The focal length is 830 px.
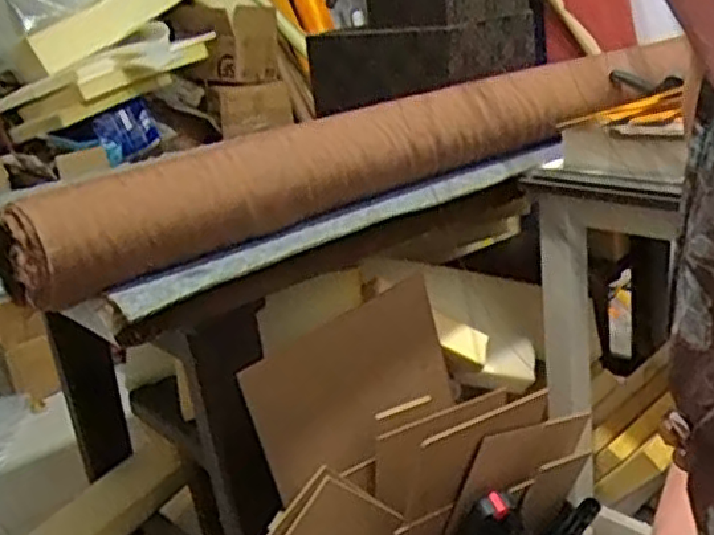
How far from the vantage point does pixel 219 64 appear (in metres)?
2.606

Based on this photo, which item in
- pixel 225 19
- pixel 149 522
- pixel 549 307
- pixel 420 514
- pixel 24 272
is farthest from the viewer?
pixel 225 19

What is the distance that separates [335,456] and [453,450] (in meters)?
0.178

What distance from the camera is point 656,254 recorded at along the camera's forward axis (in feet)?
5.563

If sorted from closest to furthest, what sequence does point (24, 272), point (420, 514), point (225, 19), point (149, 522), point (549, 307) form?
point (24, 272)
point (420, 514)
point (549, 307)
point (149, 522)
point (225, 19)

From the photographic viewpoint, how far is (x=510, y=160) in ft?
3.950

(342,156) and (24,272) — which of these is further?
(342,156)

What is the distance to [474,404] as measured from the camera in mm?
1187

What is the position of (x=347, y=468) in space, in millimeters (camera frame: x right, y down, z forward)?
(-12, 273, 1125)

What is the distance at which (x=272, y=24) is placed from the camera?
2840mm

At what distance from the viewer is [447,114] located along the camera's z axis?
1.134 m

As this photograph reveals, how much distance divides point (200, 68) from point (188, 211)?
1741 mm

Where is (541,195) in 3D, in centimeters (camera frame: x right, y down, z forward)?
(27.1, -10.6, 120.7)

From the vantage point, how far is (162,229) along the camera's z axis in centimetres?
89.6

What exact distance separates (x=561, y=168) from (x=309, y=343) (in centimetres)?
44.8

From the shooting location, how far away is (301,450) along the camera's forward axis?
3.578 ft

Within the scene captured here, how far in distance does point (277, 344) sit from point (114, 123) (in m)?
1.469

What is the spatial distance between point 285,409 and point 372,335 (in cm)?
16.5

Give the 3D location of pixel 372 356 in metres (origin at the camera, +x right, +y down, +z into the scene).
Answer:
(0.022, 0.125, 1.154)

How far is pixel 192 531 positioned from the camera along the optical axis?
1.487m

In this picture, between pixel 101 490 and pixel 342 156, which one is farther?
pixel 101 490

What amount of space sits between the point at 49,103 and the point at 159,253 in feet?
5.160

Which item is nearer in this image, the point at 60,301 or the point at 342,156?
the point at 60,301
